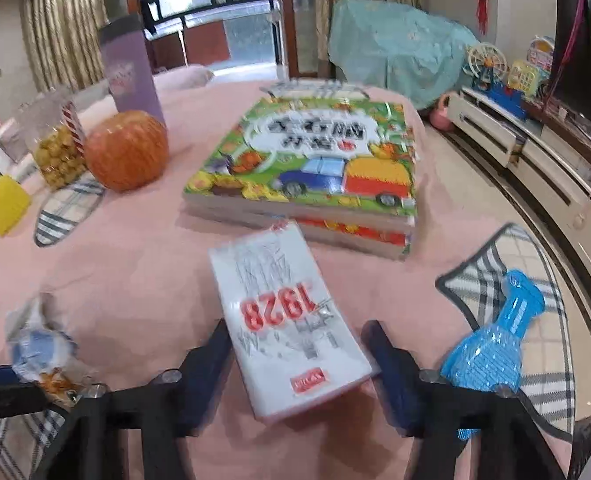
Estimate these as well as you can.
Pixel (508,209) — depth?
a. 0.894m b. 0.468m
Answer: a.
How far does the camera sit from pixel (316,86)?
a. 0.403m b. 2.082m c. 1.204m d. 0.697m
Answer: a.
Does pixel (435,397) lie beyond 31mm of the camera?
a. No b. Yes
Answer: b.
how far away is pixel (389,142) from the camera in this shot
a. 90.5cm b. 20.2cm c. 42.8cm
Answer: b.
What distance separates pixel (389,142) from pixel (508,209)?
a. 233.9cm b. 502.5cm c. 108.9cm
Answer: c.
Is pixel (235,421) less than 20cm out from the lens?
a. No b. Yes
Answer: b.
